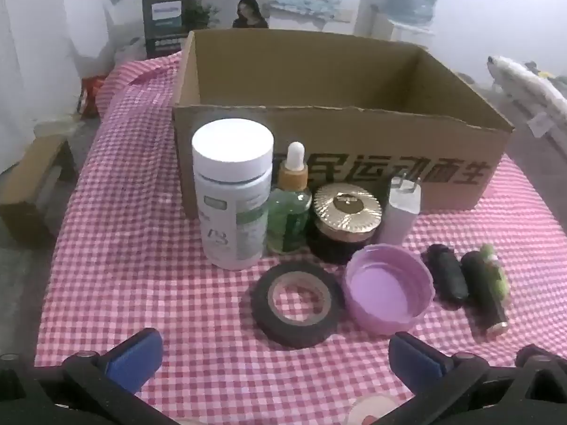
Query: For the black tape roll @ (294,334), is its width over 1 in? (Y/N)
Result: Y
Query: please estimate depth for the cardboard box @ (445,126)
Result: roughly 9.9 in
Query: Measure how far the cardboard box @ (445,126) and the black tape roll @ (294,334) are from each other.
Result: roughly 8.0 in
